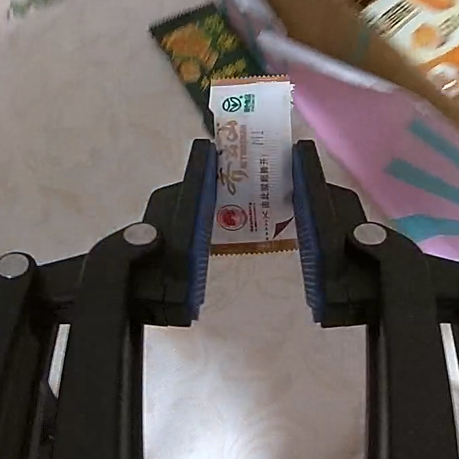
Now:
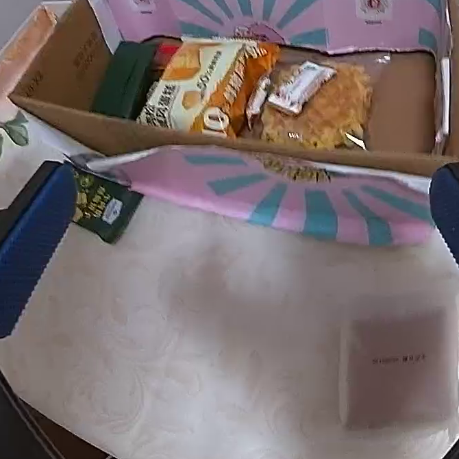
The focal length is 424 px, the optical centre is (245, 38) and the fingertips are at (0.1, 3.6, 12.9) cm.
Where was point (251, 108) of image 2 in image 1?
out of view
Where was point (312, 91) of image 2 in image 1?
out of view
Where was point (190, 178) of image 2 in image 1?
[378, 133]
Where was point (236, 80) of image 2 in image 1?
out of view
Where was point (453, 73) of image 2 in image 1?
out of view
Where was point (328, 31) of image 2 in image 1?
out of view
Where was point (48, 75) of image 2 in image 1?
out of view
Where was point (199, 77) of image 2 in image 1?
[447, 16]
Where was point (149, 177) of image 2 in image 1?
[320, 93]
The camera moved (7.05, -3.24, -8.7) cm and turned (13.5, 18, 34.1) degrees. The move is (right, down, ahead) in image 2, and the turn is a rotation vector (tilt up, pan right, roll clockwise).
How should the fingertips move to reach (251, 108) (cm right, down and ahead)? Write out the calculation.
In image 1: out of view, so can't triangulate
Estimated depth ≈ 33.7 cm
Right of the camera = (x - centre x) * depth / focal length = (251 - 245) * 33.7 / 424 = 0.5 cm
Down from the camera = (y - centre y) * depth / focal length = (108 - 38) * 33.7 / 424 = 5.6 cm
Offset = (right, down, depth) - fingertips = (0.5, 5.6, 33.7) - (0.1, 3.6, 12.9) = (0.4, 2.0, 20.8) cm
Would closing now pinch that exact spot? no
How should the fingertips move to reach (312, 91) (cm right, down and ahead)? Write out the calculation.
In image 1: out of view, so can't triangulate
Estimated depth ≈ 32.5 cm
Right of the camera = (x - centre x) * depth / focal length = (312 - 245) * 32.5 / 424 = 5.1 cm
Down from the camera = (y - centre y) * depth / focal length = (91 - 38) * 32.5 / 424 = 4.1 cm
Offset = (right, down, depth) - fingertips = (5.1, 4.1, 32.5) - (0.1, 3.6, 12.9) = (5.0, 0.5, 19.6) cm
Would closing now pinch that exact spot? no
